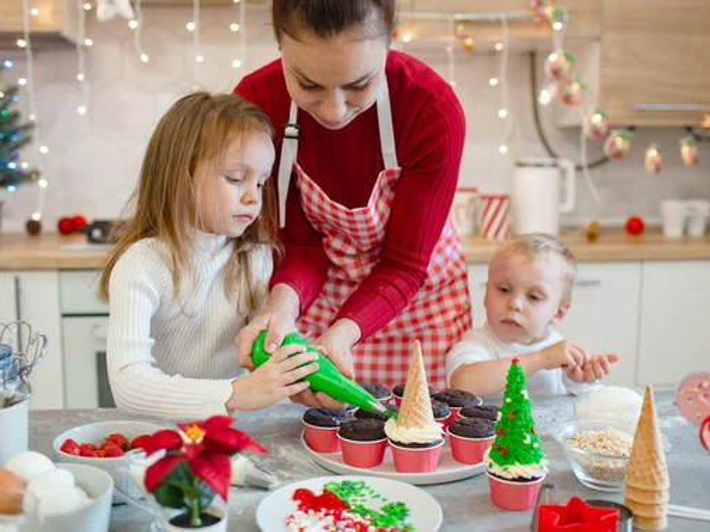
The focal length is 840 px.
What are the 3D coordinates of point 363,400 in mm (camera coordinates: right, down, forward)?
(12, 189, 1171)

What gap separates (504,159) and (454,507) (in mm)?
2317

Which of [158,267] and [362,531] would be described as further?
[158,267]

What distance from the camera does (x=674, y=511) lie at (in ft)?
3.23

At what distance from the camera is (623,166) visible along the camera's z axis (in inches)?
127

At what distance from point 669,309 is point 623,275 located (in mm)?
206

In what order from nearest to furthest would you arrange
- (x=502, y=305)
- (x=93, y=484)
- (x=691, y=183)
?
1. (x=93, y=484)
2. (x=502, y=305)
3. (x=691, y=183)

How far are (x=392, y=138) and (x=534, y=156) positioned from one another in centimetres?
172

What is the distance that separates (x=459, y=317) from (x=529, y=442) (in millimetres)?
843

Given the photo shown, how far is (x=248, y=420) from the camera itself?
1.27 metres

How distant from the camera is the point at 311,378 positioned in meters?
1.18

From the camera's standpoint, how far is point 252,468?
3.39 ft

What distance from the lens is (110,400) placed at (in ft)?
8.44

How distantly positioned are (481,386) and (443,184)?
38 centimetres

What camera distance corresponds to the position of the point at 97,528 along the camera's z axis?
836 mm

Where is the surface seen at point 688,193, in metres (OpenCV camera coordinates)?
(1.30, -0.28, 3.28)

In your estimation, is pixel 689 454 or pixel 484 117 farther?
pixel 484 117

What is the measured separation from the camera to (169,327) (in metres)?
1.48

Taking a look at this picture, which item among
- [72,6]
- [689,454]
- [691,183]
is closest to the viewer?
[689,454]

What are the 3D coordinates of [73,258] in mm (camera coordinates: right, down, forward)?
(-839, -21, 2474)

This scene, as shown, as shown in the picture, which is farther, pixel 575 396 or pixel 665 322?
pixel 665 322

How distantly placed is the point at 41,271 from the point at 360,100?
5.06 feet

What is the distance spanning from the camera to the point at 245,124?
4.64ft
